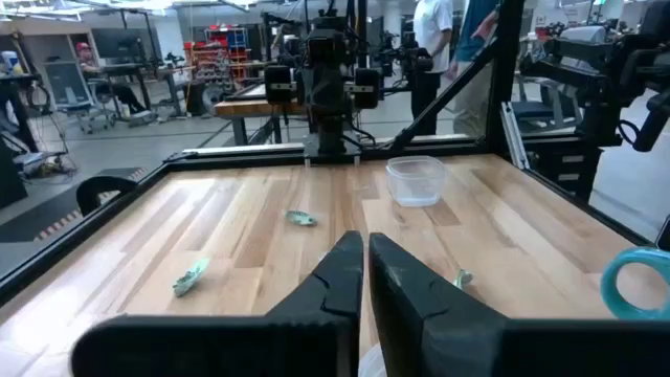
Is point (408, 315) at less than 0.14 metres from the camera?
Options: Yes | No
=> Yes
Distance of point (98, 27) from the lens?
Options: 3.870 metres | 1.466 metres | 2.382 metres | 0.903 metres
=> 3.870 metres
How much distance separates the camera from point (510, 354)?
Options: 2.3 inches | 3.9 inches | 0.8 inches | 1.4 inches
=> 1.4 inches
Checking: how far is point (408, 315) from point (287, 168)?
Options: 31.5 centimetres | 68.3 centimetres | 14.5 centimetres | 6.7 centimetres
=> 68.3 centimetres
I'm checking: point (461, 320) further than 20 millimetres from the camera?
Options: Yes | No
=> Yes
